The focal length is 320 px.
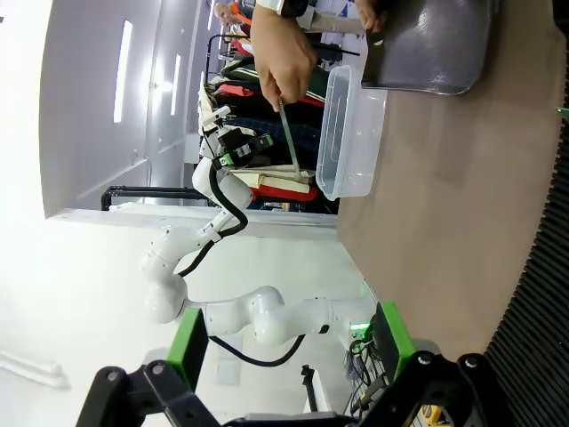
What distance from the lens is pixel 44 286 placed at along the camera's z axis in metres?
1.983

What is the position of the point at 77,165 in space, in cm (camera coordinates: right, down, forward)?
(-171.7, -45.4, 225.0)

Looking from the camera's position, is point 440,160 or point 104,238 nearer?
point 440,160

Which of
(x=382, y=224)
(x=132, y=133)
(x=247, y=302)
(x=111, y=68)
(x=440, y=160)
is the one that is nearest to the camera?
(x=440, y=160)

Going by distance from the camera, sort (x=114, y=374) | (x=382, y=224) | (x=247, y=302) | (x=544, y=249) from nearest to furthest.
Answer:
(x=114, y=374) → (x=544, y=249) → (x=382, y=224) → (x=247, y=302)

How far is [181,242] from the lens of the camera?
879 millimetres

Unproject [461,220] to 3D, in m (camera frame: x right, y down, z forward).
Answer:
(0.254, -0.001, 0.415)

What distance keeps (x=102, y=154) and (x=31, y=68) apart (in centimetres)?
132.0

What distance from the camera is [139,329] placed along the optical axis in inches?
84.06

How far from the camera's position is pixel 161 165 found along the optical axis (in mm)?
4716

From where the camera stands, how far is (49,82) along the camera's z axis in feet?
5.270

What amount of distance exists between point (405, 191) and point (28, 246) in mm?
2539

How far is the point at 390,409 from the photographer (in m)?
0.076

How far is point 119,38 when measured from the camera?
253.3 cm

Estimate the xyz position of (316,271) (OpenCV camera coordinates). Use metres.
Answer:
(0.209, 0.335, 2.084)

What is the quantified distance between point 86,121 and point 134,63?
4.076 ft

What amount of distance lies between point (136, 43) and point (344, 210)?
3.385 meters

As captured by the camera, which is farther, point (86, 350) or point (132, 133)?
point (132, 133)

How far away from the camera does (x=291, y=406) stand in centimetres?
252.1

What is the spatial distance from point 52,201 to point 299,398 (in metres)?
2.534

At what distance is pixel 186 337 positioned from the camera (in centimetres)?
11.3

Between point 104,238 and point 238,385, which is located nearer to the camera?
point 104,238

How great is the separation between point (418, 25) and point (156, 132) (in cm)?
451.1
